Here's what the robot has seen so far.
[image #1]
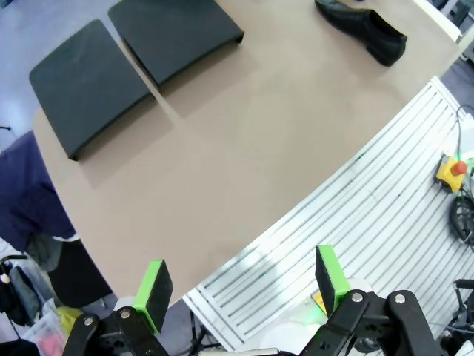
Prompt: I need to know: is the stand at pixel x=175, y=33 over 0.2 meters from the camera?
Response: Yep.

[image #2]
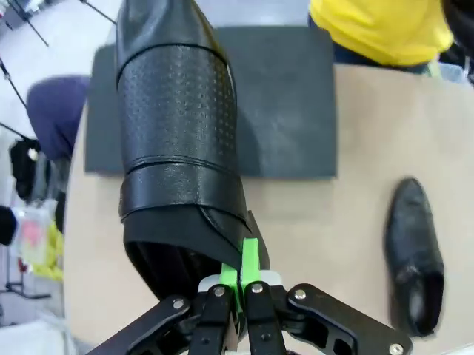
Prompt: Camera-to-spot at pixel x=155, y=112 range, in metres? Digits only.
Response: 0.130

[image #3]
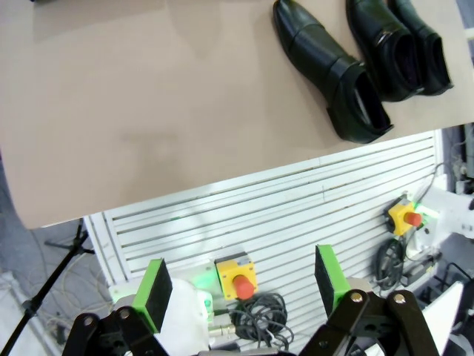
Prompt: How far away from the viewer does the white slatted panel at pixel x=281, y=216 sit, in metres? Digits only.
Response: 0.601

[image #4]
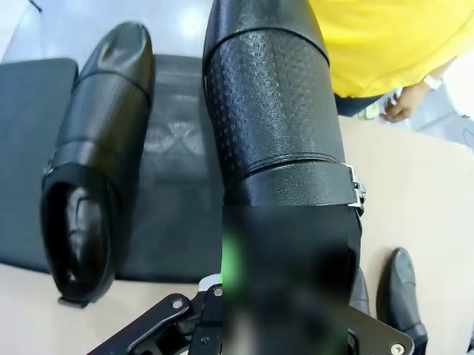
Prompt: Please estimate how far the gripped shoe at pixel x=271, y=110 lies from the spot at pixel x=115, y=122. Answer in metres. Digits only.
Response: 0.147

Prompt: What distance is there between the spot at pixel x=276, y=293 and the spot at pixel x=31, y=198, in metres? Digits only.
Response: 0.289

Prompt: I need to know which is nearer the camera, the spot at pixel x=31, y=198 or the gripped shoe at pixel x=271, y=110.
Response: gripped shoe at pixel x=271, y=110

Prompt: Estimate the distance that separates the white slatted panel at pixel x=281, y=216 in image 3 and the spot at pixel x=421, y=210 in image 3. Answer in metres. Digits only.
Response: 0.474

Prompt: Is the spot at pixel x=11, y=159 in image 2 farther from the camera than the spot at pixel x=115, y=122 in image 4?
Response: Yep.

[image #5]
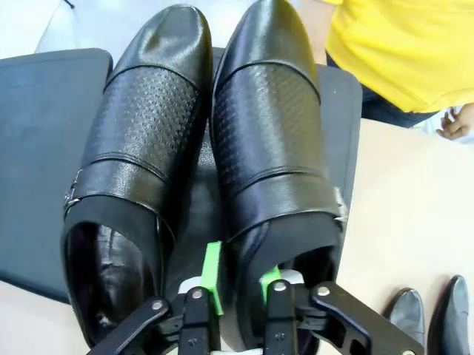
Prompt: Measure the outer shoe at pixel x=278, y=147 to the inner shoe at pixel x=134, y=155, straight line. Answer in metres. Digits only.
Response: 0.078

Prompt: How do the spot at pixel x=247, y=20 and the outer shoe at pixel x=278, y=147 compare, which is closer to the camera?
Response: outer shoe at pixel x=278, y=147

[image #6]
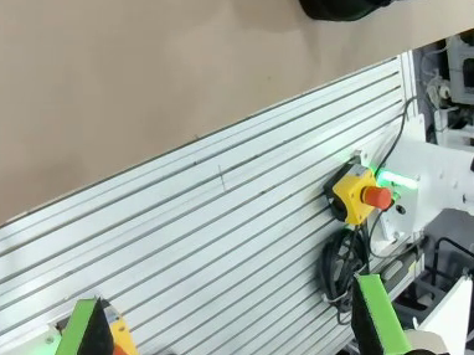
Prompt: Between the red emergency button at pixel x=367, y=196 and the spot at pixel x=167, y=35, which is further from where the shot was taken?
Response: red emergency button at pixel x=367, y=196

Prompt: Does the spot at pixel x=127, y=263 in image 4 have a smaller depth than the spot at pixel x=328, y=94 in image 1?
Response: Yep.

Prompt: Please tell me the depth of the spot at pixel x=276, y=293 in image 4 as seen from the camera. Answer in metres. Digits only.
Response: 0.093

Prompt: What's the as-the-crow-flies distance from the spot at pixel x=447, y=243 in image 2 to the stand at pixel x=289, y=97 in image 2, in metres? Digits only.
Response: 0.407

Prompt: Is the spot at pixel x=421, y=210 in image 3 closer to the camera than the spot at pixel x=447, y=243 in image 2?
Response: Nope.

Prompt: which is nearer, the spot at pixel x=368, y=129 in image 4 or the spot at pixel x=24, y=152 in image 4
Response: spot at pixel x=24, y=152 in image 4

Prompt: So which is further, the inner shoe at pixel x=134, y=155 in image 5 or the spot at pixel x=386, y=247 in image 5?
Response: spot at pixel x=386, y=247 in image 5

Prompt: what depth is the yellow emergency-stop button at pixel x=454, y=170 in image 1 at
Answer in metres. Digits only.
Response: 0.570

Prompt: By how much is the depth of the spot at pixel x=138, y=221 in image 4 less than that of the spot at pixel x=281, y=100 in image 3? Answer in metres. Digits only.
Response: 0.142

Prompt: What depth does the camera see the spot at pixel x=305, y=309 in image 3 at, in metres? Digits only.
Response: 0.670

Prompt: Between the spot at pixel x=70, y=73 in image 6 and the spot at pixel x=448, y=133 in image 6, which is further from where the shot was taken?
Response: spot at pixel x=448, y=133 in image 6

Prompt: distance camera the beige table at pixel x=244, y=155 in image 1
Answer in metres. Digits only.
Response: 0.524

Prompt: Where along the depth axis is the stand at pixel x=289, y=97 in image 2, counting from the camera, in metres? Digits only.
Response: 0.401

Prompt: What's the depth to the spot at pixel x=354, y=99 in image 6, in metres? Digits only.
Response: 0.789

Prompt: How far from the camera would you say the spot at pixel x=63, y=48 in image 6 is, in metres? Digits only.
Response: 0.334

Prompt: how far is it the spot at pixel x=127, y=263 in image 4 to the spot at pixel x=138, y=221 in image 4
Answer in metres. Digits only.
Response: 0.051

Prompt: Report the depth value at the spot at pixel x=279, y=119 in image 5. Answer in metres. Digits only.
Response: 0.139

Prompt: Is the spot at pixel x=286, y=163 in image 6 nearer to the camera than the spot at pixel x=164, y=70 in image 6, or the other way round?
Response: spot at pixel x=164, y=70 in image 6

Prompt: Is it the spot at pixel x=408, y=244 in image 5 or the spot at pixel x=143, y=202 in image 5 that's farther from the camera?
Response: spot at pixel x=408, y=244 in image 5

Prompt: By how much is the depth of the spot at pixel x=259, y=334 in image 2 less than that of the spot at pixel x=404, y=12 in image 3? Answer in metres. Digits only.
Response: 0.335

